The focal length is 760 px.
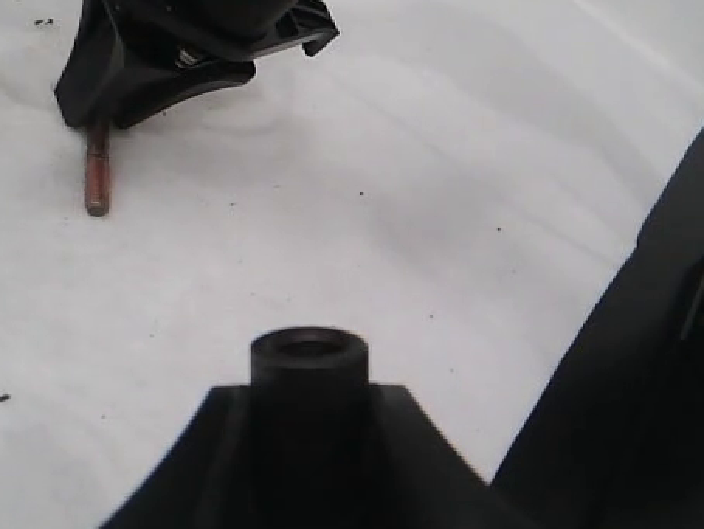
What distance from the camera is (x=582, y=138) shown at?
22.12 inches

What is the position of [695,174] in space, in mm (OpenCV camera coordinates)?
(265, -70, 616)

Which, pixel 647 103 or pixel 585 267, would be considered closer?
pixel 585 267

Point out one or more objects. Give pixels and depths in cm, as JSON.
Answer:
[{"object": "bolt", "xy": [98, 182], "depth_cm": 30.5}, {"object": "black sleeve", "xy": [309, 456], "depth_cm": 10.4}]

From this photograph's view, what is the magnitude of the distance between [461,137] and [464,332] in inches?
6.64

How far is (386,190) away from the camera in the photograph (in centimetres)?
40.9

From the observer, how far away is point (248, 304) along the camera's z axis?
0.31m

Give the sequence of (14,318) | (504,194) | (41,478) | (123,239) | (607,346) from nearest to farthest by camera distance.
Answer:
(41,478) < (14,318) < (123,239) < (607,346) < (504,194)

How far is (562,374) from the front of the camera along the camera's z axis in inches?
14.67

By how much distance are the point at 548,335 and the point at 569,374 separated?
0.02m

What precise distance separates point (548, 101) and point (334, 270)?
308 mm

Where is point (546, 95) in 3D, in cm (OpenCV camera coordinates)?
(14.6, -12.8, 58.7)

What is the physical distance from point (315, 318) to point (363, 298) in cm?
3.1

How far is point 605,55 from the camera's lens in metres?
0.71

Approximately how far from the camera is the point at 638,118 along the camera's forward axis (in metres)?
0.64

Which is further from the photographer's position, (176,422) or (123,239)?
(123,239)

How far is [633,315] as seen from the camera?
43.6 centimetres

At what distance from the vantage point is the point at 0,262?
265mm
